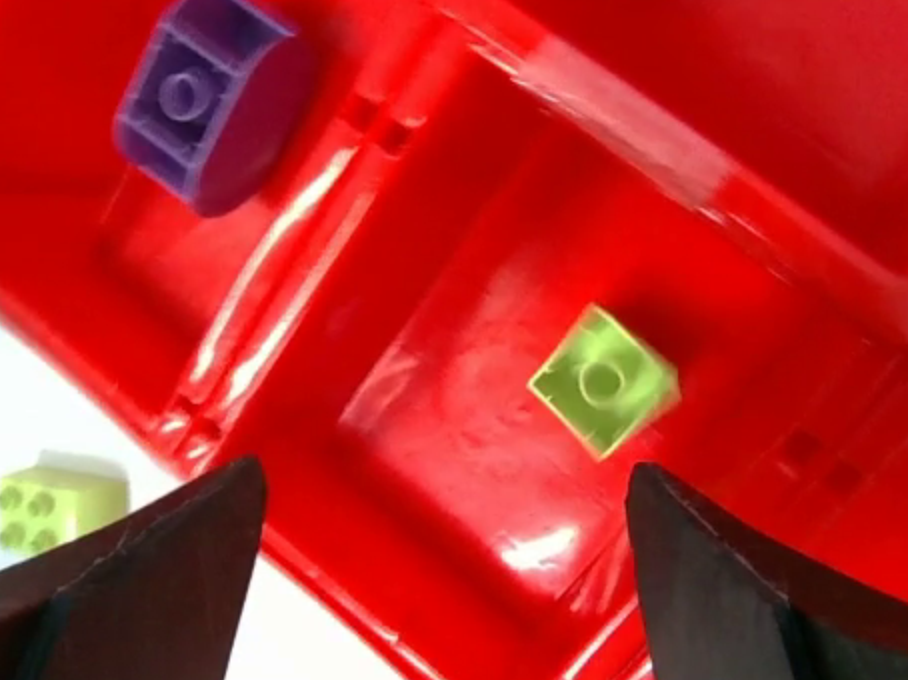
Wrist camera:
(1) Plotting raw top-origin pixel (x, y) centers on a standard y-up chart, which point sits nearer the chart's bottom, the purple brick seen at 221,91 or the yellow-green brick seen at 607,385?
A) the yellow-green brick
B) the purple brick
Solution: B
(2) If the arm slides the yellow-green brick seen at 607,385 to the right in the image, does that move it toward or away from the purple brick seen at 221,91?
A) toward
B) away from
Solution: B
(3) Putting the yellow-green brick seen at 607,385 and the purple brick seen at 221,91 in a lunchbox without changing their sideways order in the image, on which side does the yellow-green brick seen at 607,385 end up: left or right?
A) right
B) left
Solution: A
